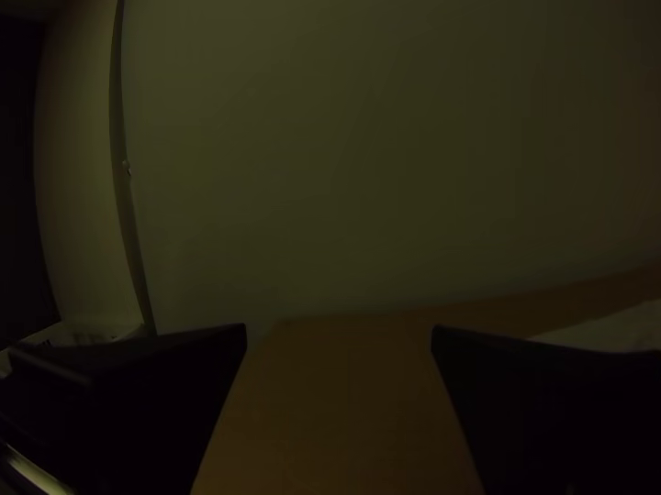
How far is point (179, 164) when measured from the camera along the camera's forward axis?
0.61 meters

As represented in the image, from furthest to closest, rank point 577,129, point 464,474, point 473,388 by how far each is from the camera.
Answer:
point 577,129, point 464,474, point 473,388

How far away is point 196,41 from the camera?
1.791ft

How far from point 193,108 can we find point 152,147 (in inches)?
5.35

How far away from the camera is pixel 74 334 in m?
0.82

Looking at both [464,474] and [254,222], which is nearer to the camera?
[464,474]

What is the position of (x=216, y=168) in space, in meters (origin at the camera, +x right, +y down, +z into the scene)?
(-0.230, -0.160, 0.596)

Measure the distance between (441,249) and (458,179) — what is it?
0.13m

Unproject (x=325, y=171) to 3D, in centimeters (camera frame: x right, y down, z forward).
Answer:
(-0.9, -13.6, 56.0)

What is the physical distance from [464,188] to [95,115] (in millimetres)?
904

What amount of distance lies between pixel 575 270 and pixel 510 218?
193 millimetres

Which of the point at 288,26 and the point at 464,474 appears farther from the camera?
the point at 288,26

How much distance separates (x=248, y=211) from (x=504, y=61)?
57.7 cm

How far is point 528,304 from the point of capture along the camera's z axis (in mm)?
439

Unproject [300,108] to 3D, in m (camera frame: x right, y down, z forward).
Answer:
(-0.056, -0.256, 0.544)

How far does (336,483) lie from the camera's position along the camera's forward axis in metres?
0.20

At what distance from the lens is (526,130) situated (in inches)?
18.70

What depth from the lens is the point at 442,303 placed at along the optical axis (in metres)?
0.57

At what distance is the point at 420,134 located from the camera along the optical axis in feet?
1.70

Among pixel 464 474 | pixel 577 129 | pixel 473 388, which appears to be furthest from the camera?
pixel 577 129

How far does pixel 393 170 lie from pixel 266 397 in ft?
1.36

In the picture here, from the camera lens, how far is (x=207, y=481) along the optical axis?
0.21 m

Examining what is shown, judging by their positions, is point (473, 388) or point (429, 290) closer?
point (473, 388)
